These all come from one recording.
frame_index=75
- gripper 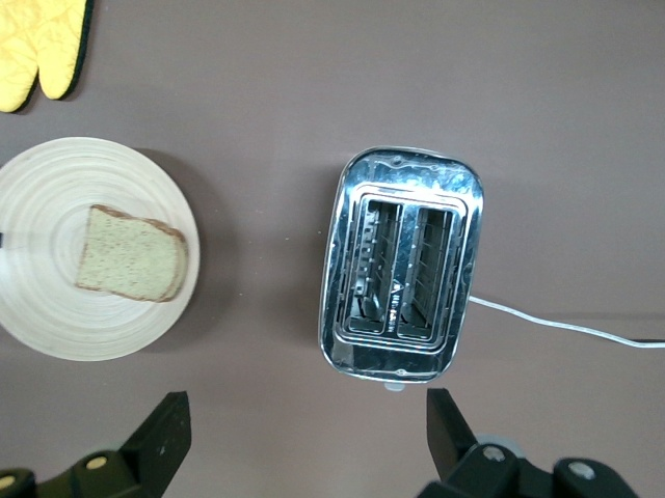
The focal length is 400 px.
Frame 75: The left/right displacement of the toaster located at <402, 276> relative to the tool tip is 3.3 inches to the right.
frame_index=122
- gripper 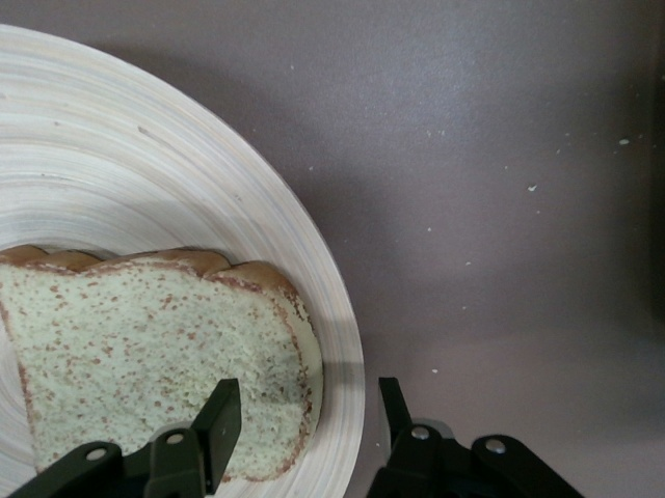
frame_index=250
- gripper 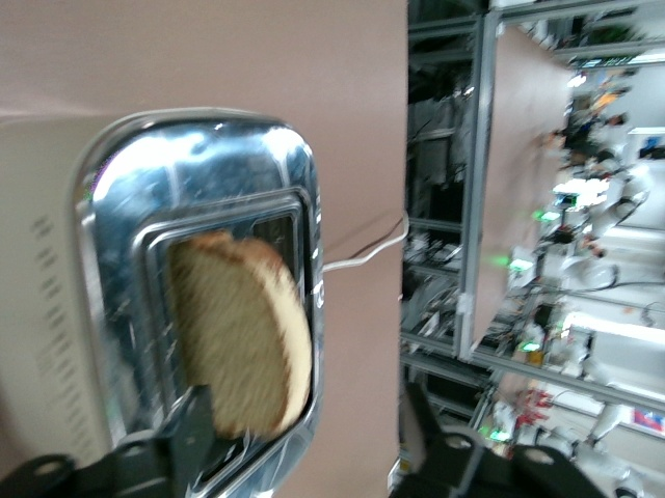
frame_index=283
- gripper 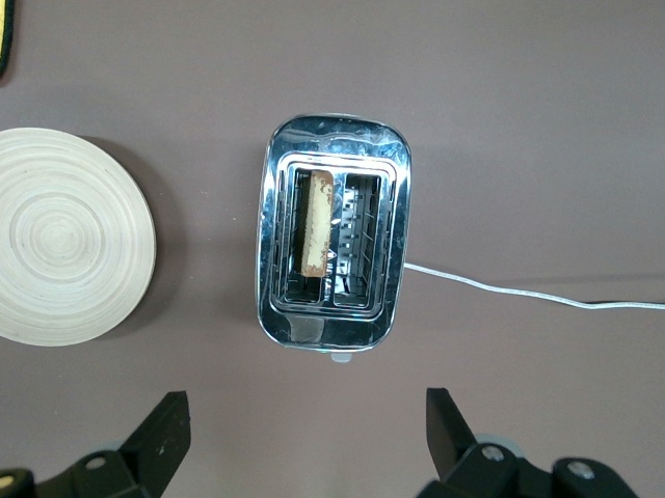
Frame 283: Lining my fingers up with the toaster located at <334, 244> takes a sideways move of 0.5 inches to the right.
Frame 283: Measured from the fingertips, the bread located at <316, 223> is 9.9 inches away.
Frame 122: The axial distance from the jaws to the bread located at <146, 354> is 0.6 inches.
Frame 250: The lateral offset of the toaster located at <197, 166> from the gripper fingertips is 2.0 inches to the left.
